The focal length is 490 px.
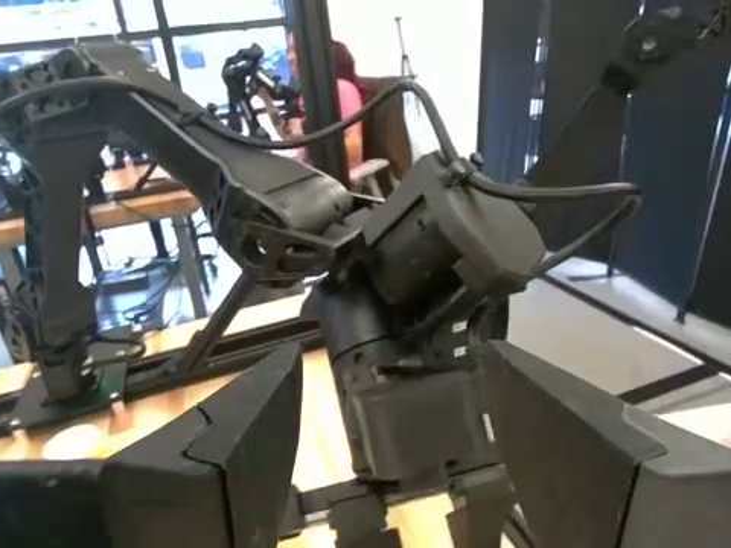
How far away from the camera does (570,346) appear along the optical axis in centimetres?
216.5

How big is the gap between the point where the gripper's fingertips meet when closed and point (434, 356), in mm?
151

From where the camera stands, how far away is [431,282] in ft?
0.79

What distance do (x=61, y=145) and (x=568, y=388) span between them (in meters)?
0.44

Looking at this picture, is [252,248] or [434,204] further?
[252,248]

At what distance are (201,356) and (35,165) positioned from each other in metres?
0.30

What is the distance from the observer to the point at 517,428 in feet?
0.29

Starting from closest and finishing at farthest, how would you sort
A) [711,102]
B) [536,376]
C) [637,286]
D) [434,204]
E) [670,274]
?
[536,376]
[434,204]
[711,102]
[670,274]
[637,286]

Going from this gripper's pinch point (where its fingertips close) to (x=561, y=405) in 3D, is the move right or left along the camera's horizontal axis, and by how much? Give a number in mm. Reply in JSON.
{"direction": "right", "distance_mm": 24}

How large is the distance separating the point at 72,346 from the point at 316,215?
1.453ft

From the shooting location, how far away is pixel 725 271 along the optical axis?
2.06 m

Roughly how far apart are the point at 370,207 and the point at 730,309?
232.0 centimetres

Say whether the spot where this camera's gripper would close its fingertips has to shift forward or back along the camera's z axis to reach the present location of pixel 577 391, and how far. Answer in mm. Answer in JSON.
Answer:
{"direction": "back", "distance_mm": 30}

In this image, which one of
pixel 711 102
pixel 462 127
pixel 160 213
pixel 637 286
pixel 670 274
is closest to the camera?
pixel 160 213

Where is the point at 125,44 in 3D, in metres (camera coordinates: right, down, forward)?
(-0.175, -0.167, 0.352)

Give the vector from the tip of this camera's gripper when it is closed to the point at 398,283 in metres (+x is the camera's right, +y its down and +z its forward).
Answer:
(0.010, -0.015, 0.138)

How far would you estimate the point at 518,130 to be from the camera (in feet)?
10.01

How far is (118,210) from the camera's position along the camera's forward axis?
164.5 cm

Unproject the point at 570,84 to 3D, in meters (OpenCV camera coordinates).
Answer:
(1.072, -0.996, 2.630)

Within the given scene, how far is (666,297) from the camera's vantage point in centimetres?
237.4

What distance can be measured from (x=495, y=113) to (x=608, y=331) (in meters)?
1.65

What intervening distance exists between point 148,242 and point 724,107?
2.94 metres

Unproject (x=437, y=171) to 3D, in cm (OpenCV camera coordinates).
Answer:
(3.4, -4.8, 23.3)

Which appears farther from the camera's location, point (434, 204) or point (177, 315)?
point (177, 315)

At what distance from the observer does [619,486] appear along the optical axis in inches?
2.43

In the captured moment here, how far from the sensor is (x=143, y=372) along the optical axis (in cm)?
61.9

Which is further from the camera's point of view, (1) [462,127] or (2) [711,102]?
(1) [462,127]
